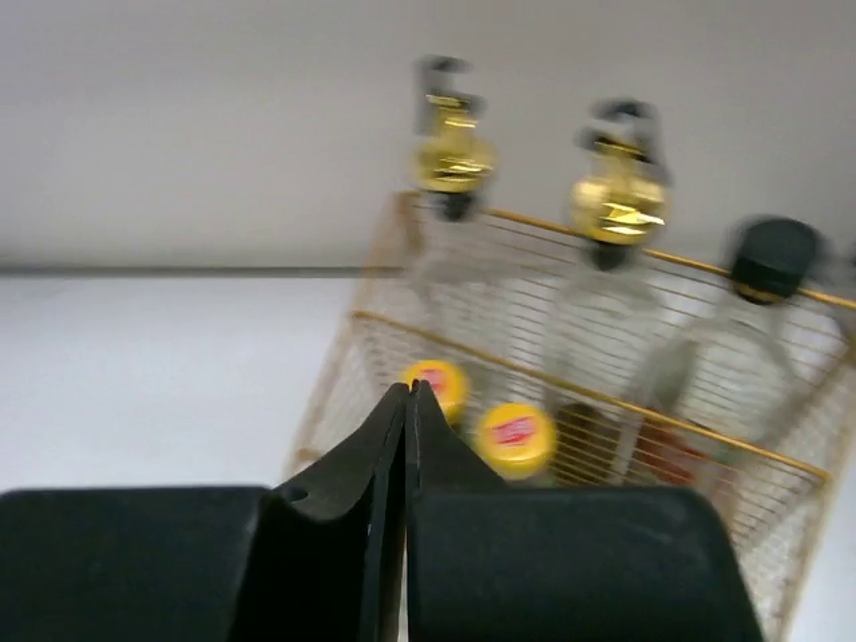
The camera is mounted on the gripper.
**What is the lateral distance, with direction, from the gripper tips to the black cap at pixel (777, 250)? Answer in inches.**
right 5.3 inches

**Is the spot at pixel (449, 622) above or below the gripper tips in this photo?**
below

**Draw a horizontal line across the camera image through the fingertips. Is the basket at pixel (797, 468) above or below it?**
below

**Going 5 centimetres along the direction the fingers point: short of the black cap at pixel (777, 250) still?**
yes

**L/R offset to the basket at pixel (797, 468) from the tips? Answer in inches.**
right 6.4 inches

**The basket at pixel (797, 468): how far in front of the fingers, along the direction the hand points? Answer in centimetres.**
1.5 centimetres

